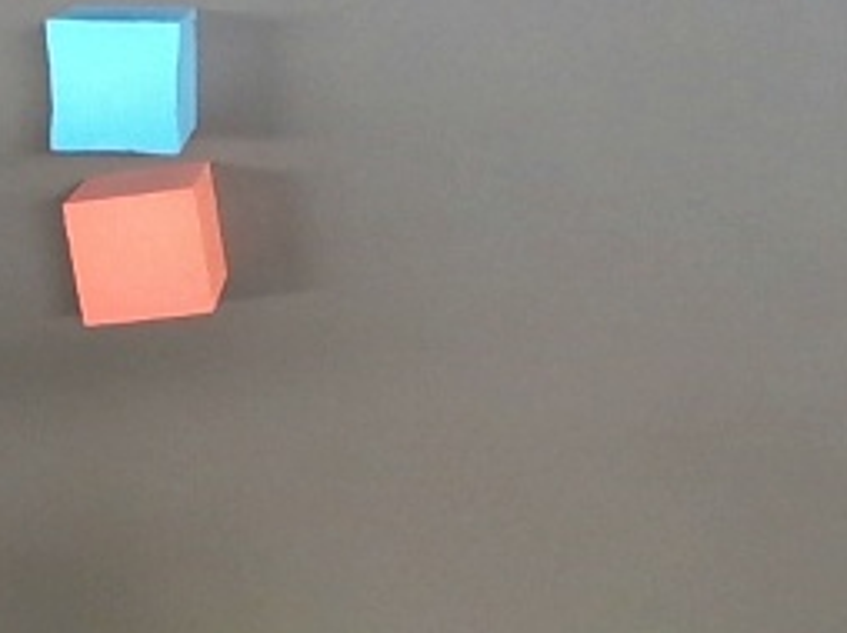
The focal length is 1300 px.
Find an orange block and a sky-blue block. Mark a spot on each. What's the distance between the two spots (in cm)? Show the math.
Orange block: at (145, 228), depth ≈ 59.2 cm
Sky-blue block: at (121, 61), depth ≈ 58.1 cm
Difference in the image plane ≈ 7.6 cm
Depth difference = 59.2 - 58.1 = 1.1 cm
Distance = √(difference in the image plane² + depth difference²) = √(7.6² + 1.1²) = 7.7 cm
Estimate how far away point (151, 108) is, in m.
0.588
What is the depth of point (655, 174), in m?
0.641
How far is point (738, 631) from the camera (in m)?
0.705
